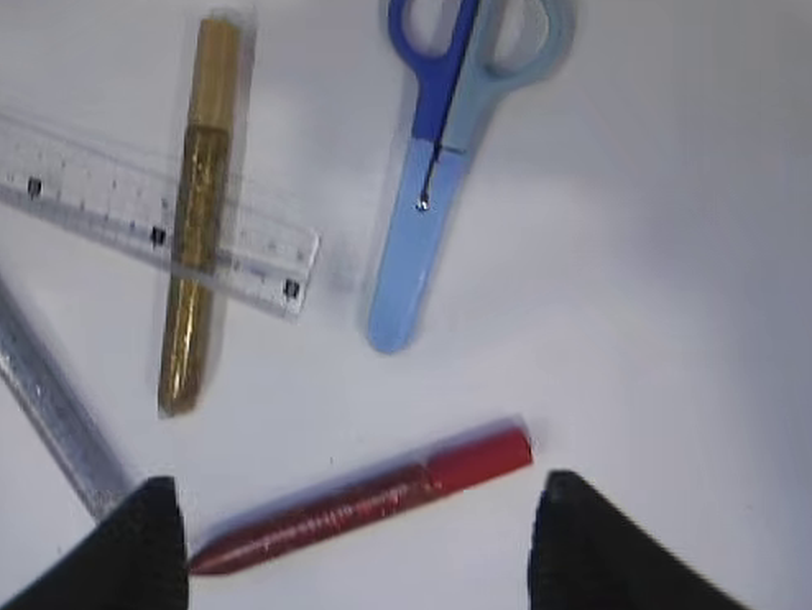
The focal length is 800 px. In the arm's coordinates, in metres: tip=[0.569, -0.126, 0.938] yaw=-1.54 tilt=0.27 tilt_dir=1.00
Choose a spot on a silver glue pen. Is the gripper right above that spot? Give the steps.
Silver glue pen: at (27, 364)
Going straight down, the gripper lands at: (448, 283)
Offset right in the image ≈ -0.147 m
Offset up in the image ≈ -0.033 m
Image right, in the arm's axes = (cos(yaw), sin(yaw)) = (cos(-1.54), sin(-1.54)) = (0.031, -1.000)
Image up, in the arm's axes = (-sin(yaw), cos(yaw)) = (1.000, 0.031)
Move = offset right * image right + offset up * image up = -0.147 * (0.031, -1.000) + (-0.033) * (1.000, 0.031) = (-0.038, 0.146) m
New position = tip + move = (0.569, -0.126) + (-0.038, 0.146) = (0.531, 0.020) m
Distance to move = sqrt((-0.038)^2 + 0.146^2) = 0.151 m
Lined up (within 0.02 m)? 0.151 >= 0.02, so no
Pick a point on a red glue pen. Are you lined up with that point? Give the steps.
Red glue pen: at (362, 497)
Going straight down, the gripper lands at: (448, 283)
Offset right in the image ≈ -0.025 m
Offset up in the image ≈ -0.070 m
Image right, in the arm's axes = (cos(yaw), sin(yaw)) = (cos(-1.54), sin(-1.54)) = (0.031, -1.000)
Image up, in the arm's axes = (-sin(yaw), cos(yaw)) = (1.000, 0.031)
Move = offset right * image right + offset up * image up = -0.025 * (0.031, -1.000) + (-0.070) * (1.000, 0.031) = (-0.071, 0.023) m
New position = tip + move = (0.569, -0.126) + (-0.071, 0.023) = (0.498, -0.103) m
Distance to move = sqrt((-0.071)^2 + 0.023^2) = 0.075 m
Lined up (within 0.02 m)? 0.075 >= 0.02, so no
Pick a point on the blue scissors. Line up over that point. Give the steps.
Blue scissors: at (444, 147)
Going straight down, the gripper lands at: (448, 283)
Offset right in the image ≈ -0.003 m
Offset up in the image ≈ 0.043 m
Image right, in the arm's axes = (cos(yaw), sin(yaw)) = (cos(-1.54), sin(-1.54)) = (0.031, -1.000)
Image up, in the arm's axes = (-sin(yaw), cos(yaw)) = (1.000, 0.031)
Move = offset right * image right + offset up * image up = -0.003 * (0.031, -1.000) + 0.043 * (1.000, 0.031) = (0.043, 0.004) m
New position = tip + move = (0.569, -0.126) + (0.043, 0.004) = (0.612, -0.122) m
Distance to move = sqrt(0.043^2 + 0.004^2) = 0.043 m
Lined up before moving (within 0.02 m)? 0.043 >= 0.02, so no
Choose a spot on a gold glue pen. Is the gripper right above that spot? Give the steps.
Gold glue pen: at (198, 211)
Going straight down, the gripper lands at: (448, 283)
Offset right in the image ≈ -0.081 m
Offset up in the image ≈ 0.023 m
Image right, in the arm's axes = (cos(yaw), sin(yaw)) = (cos(-1.54), sin(-1.54)) = (0.031, -1.000)
Image up, in the arm's axes = (-sin(yaw), cos(yaw)) = (1.000, 0.031)
Move = offset right * image right + offset up * image up = -0.081 * (0.031, -1.000) + 0.023 * (1.000, 0.031) = (0.020, 0.082) m
New position = tip + move = (0.569, -0.126) + (0.020, 0.082) = (0.589, -0.044) m
Distance to move = sqrt(0.020^2 + 0.082^2) = 0.084 m
Lined up (within 0.02 m)? 0.084 >= 0.02, so no
